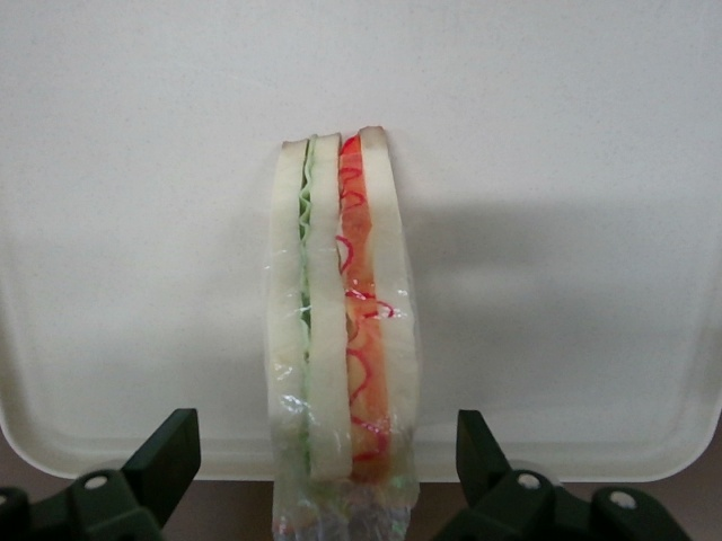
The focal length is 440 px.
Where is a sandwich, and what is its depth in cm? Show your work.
Position in the image: (340, 327)
Endpoints: (266, 334), (417, 334)
Span in the image = 417 - 266 = 151 px
Real span ≈ 4.9 cm
Distance from the camera = focal length · real span / span in the image = 440 · 4.9 / 151 = 14.3 cm
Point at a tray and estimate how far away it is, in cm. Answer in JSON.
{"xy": [564, 168], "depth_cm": 20.1}
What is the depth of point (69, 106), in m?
0.192
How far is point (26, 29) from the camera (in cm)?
18.3
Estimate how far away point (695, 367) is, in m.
0.232
